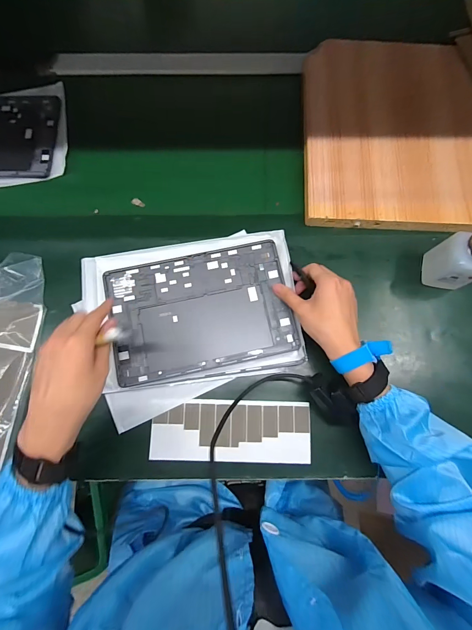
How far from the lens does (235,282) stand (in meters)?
0.452

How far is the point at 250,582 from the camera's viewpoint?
0.280m

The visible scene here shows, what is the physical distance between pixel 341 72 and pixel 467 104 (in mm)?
215

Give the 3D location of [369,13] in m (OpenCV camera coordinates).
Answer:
(0.370, -0.834, 0.852)

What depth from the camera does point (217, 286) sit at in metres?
0.450

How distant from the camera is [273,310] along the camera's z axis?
1.460ft

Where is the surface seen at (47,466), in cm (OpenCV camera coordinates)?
(-18.3, 14.6, 29.7)

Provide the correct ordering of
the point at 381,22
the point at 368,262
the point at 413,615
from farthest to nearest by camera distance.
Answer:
the point at 381,22, the point at 368,262, the point at 413,615

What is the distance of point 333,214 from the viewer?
1.537 ft

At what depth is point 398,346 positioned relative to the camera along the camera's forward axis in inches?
17.69

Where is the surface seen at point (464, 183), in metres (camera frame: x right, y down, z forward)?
(0.360, -0.208, 0.485)

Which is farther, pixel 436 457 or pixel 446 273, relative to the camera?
pixel 446 273

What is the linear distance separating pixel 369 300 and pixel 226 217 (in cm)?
26.1

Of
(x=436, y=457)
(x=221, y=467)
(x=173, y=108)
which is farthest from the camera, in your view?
(x=173, y=108)

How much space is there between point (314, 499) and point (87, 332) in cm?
44.4

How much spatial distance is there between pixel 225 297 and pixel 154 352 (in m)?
0.128

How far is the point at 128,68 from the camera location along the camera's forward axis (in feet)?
2.027

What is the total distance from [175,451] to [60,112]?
604 mm

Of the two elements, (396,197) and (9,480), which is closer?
(9,480)

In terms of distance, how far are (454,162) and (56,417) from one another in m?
0.656

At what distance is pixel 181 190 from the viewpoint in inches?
20.55

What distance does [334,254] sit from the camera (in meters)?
0.484
